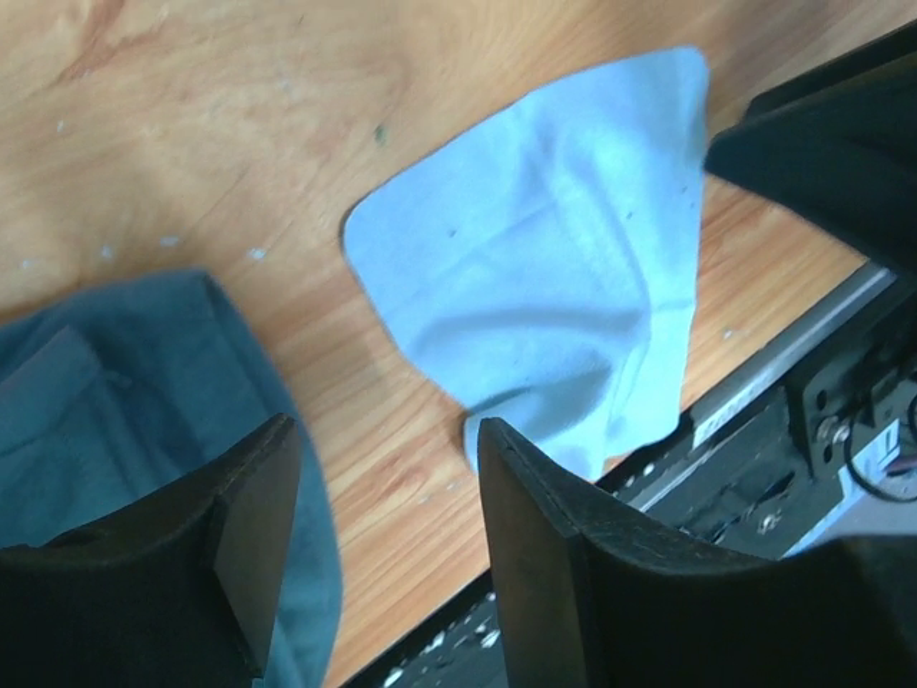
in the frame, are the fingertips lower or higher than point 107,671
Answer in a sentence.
In the frame, the fingertips appear higher than point 107,671.
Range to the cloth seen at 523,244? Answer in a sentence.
The depth of the cloth seen at 523,244 is 180 mm.
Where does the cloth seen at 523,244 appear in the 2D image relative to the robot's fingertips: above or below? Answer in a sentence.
In the 2D image, the cloth seen at 523,244 is above the robot's fingertips.
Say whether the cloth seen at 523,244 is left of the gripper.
No
